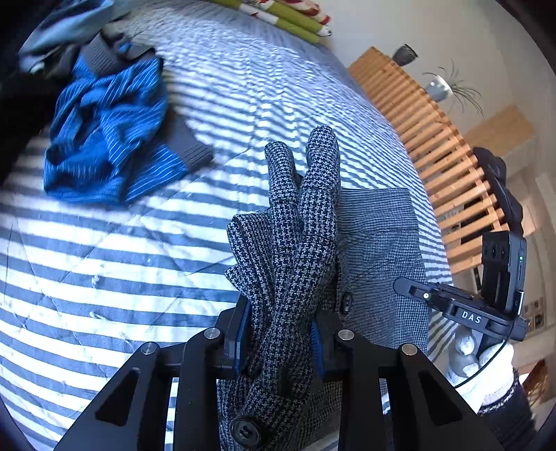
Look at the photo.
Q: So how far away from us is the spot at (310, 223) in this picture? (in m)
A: 0.106 m.
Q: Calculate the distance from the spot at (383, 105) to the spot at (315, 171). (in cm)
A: 112.2 cm.
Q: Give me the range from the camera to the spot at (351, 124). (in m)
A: 0.476 m.
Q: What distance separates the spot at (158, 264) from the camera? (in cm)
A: 15.1 cm.
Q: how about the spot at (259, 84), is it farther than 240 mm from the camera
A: Yes.
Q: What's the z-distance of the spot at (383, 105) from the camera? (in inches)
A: 34.4 in.
